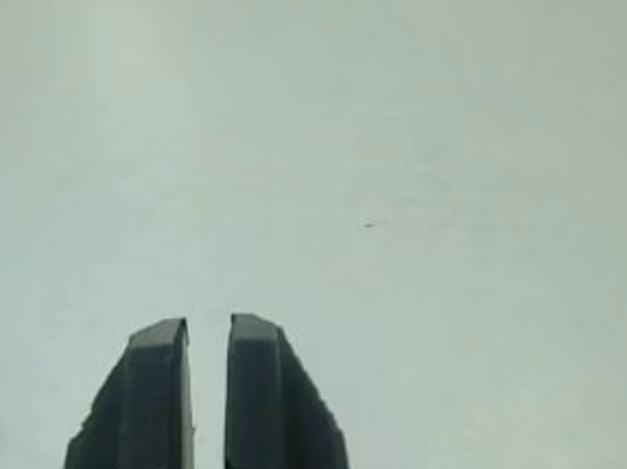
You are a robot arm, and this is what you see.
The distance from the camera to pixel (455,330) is 23.1 cm.
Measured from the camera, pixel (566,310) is 23.5 cm away.
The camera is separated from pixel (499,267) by 25.4 cm.
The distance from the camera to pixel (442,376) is 21.5 cm.
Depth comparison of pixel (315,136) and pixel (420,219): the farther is pixel (315,136).
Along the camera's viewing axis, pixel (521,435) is 19.6 cm out.
